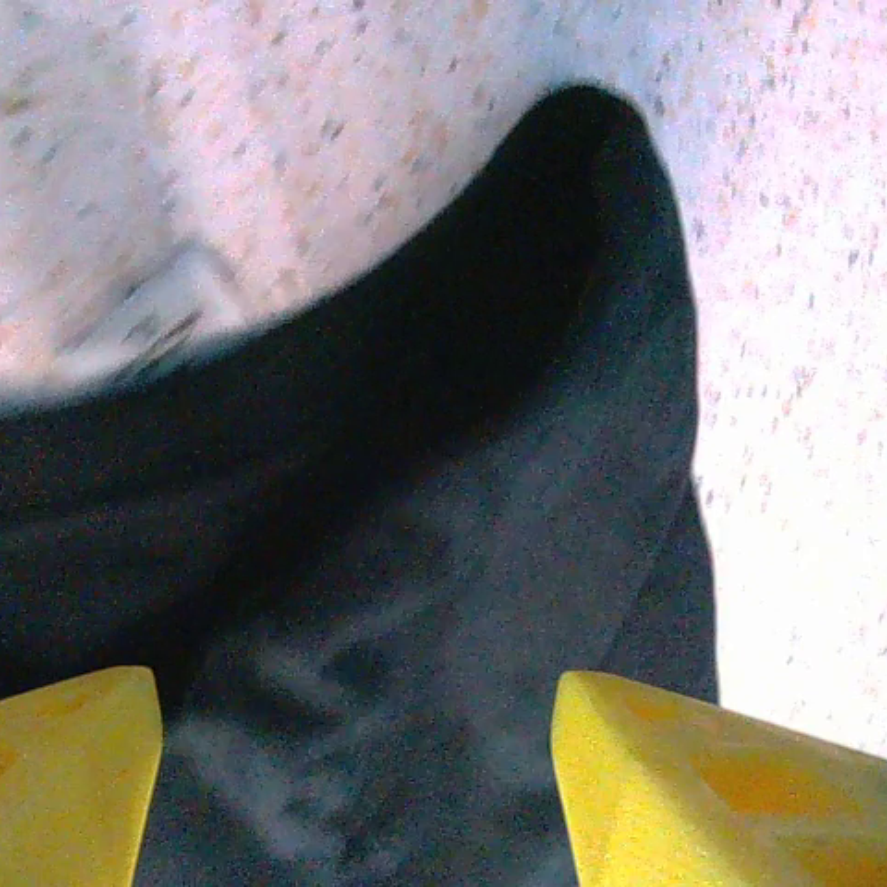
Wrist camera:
(1) What planar move lines the claw up with the small white label located at (154, 322), no forward motion, in inches? Reply in plain English.
Solution: 1.4 in to the left and 1.4 in up should do it.
(2) How big is the gap between the gripper tips and the dark cloth located at (457, 538), in inches? Reply in plain English.
Solution: That's about 2.6 in.
(3) how far till the fingertips are even with the small white label located at (154, 322)
[inches] Reply in plain English.
Solution: 1.9 in in the pointing direction.
